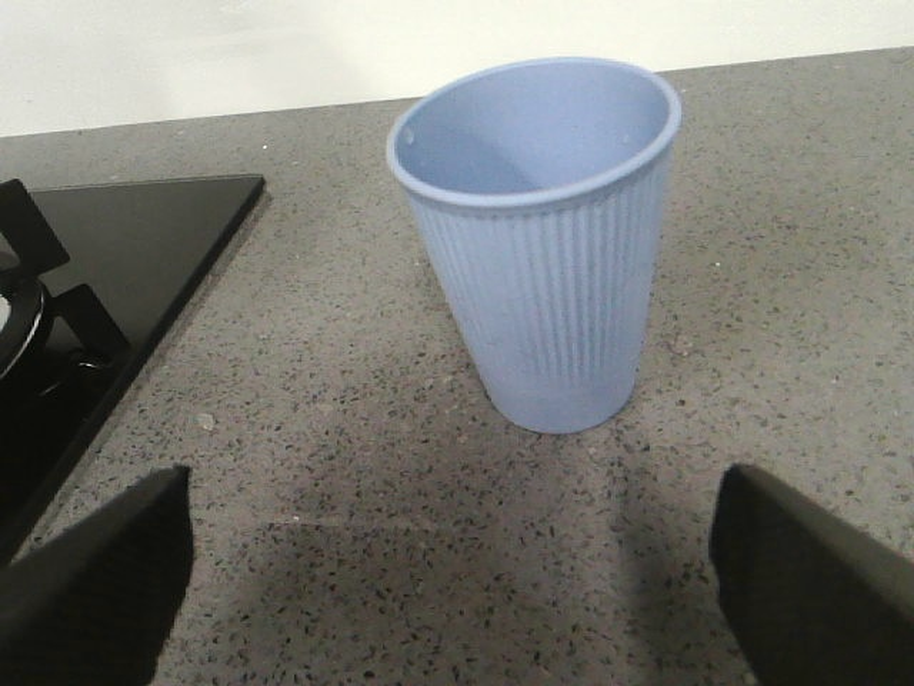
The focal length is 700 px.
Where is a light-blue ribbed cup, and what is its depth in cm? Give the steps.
Pixel: (531, 165)
Endpoints: (489, 395), (546, 58)
Span in pixels = sqrt((546 - 489)^2 + (395 - 58)^2) = 342 px
Actual span: about 11.2 cm
Distance from the camera = focal length * actual span / span in pixels = 700 * 11.2 / 342 = 22.9 cm
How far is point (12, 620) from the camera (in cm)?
7.2
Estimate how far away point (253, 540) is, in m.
0.238
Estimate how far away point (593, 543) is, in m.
0.215
